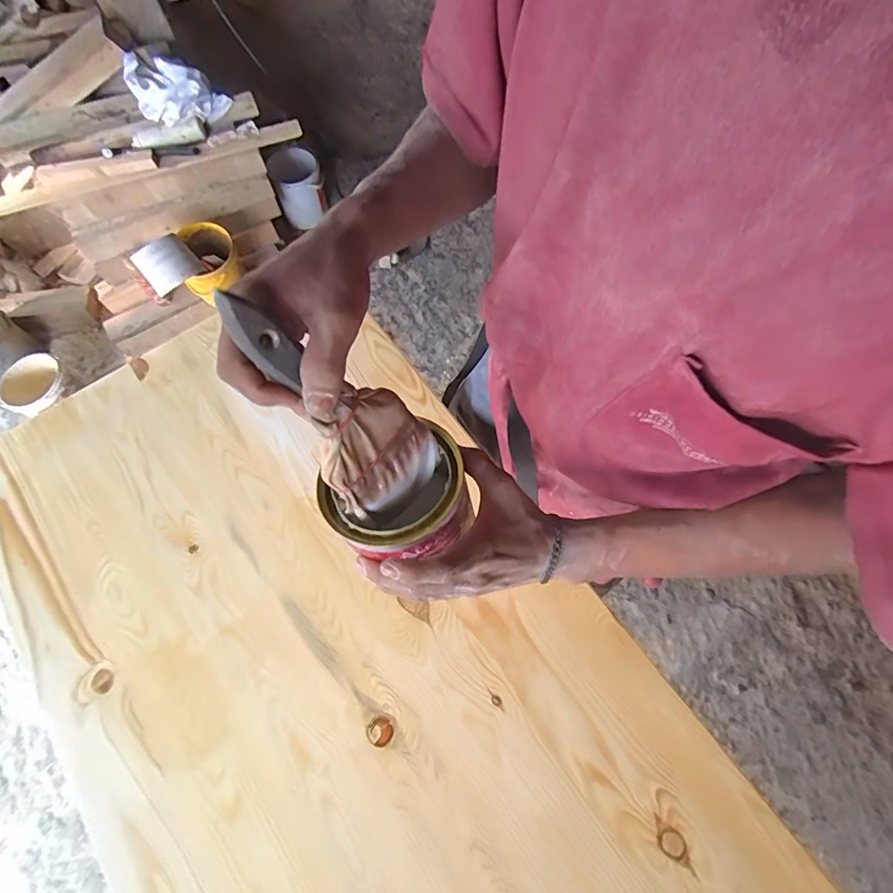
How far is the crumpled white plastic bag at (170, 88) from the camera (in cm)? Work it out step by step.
Edge pixels: (122, 73), (232, 106)
Physical size ≈ 31.6 cm
Size in the image = √((232 − 122)² + (106 − 73)²) = 115 px
Focal length ≈ 480 px
Depth = focal length × physical size ÷ size in the image = 480 × 31.6 ÷ 115 = 131.9 cm
